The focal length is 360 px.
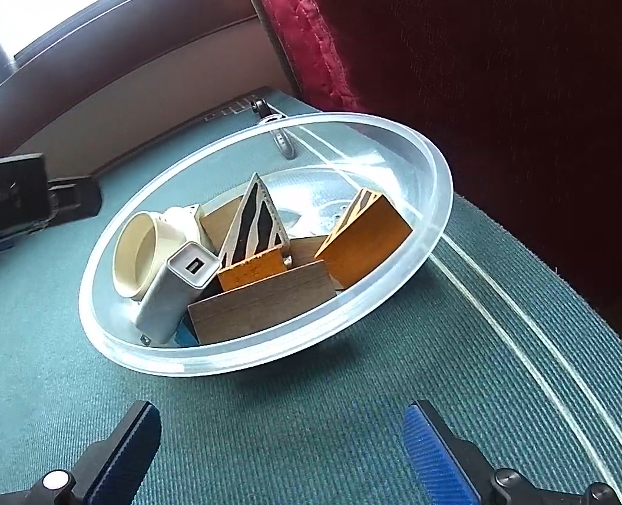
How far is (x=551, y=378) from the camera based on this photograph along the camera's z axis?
0.371 feet

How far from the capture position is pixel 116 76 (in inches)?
17.77

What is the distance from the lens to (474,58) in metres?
0.324

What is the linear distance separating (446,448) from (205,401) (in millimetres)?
110

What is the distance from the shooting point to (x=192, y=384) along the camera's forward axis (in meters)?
0.156

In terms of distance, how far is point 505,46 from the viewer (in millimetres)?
321

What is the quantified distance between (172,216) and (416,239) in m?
0.131

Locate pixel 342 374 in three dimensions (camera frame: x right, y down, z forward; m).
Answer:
(0.013, 0.050, 0.142)

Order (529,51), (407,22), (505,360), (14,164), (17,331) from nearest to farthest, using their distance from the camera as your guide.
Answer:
(14,164) < (505,360) < (17,331) < (407,22) < (529,51)

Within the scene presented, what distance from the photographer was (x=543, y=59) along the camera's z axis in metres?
0.338

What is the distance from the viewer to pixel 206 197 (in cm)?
28.8

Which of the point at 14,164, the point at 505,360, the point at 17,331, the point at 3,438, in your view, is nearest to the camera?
the point at 14,164

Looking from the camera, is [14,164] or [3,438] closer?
[14,164]

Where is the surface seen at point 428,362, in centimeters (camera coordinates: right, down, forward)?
(4.8, 4.3, 13.5)

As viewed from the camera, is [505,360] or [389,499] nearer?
[389,499]

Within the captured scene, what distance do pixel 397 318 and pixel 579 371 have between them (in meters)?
0.085

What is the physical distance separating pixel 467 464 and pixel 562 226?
0.594 metres

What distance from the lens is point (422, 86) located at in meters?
0.334

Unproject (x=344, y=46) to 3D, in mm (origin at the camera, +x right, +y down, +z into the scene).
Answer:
(34, -197, 306)

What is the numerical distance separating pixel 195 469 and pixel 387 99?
1.136 ft

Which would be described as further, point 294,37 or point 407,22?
point 294,37

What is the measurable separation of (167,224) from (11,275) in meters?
0.340

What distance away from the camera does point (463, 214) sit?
0.197m
